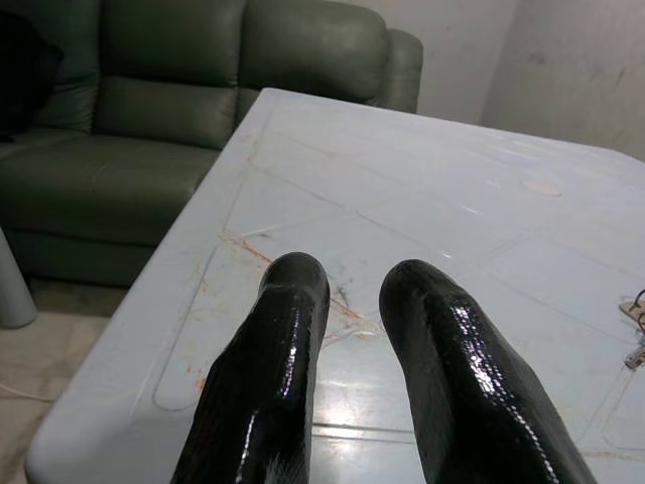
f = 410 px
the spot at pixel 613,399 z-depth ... 20.8 cm
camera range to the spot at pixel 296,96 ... 75.8 cm
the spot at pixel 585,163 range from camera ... 69.2 cm
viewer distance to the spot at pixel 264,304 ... 7.5 cm
